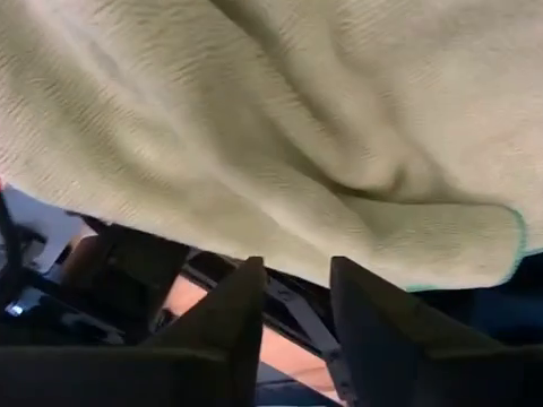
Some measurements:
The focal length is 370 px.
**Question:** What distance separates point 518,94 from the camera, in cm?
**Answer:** 14.0 cm

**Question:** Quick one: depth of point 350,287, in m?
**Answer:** 0.086 m

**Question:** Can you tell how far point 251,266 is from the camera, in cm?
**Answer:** 9.7 cm

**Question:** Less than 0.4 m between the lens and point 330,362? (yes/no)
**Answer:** Yes

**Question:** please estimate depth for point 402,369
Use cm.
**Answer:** 6.3 cm

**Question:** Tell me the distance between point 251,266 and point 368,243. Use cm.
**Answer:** 7.8 cm

